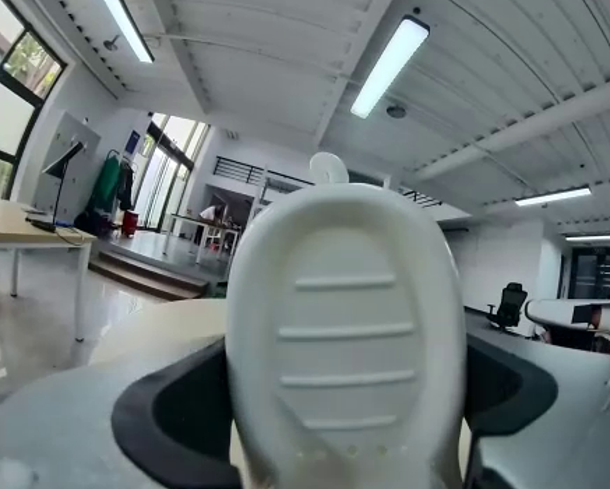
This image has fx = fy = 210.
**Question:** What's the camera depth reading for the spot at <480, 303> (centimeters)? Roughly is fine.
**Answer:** 400

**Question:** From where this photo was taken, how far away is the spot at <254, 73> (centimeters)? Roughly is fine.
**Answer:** 202

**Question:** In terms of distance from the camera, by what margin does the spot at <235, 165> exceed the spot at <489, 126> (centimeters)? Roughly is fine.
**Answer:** 422

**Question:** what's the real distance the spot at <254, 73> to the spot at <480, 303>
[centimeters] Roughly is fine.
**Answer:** 635

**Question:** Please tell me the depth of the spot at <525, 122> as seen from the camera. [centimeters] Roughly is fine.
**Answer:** 120

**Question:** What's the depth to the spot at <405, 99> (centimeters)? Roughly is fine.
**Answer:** 178

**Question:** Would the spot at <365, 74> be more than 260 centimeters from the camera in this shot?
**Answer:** no

